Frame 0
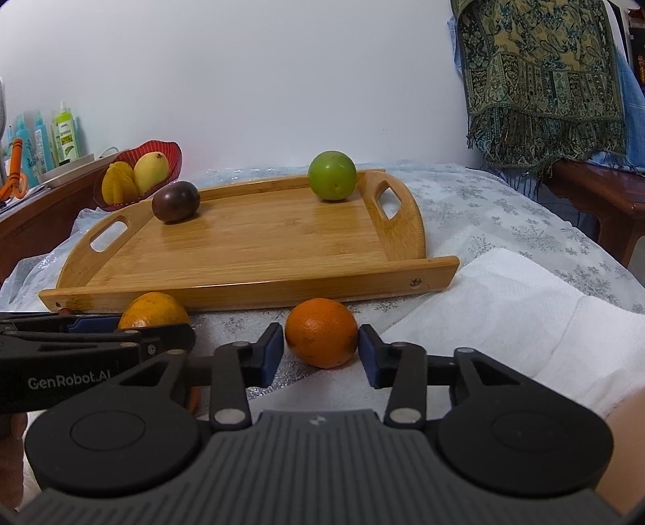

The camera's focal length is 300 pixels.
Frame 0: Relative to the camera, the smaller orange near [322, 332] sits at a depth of 13.3 centimetres.
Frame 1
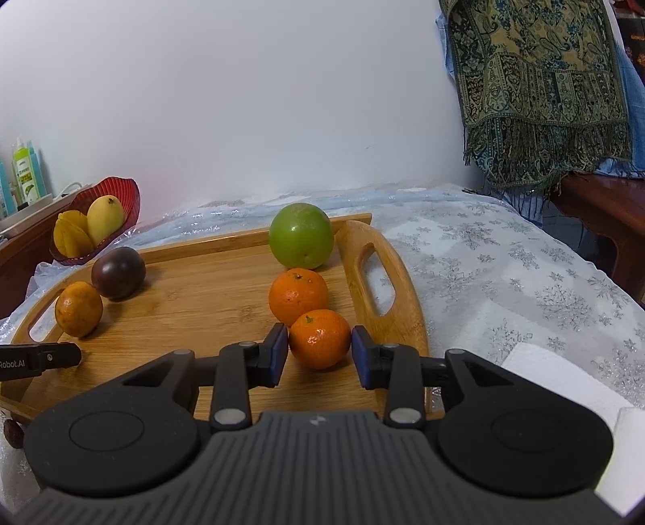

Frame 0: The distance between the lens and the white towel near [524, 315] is 16.8 centimetres.
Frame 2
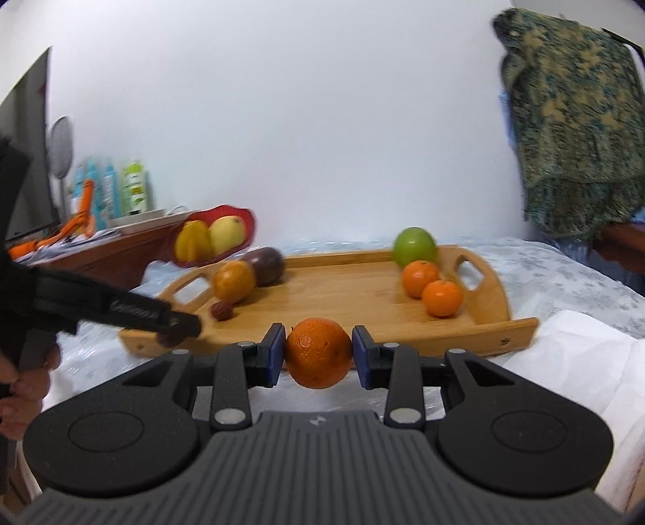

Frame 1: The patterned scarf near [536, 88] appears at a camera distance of 44.2 centimetres.
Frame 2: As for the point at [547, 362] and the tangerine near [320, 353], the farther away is the point at [547, 362].
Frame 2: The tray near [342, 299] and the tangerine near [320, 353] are 20.2 centimetres apart.
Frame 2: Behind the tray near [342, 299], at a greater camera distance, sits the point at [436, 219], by 42.2 centimetres.
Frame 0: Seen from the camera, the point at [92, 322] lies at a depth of 15.2 centimetres.
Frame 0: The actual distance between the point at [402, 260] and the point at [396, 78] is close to 62.0 centimetres.
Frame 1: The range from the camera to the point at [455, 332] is 18.9 centimetres.
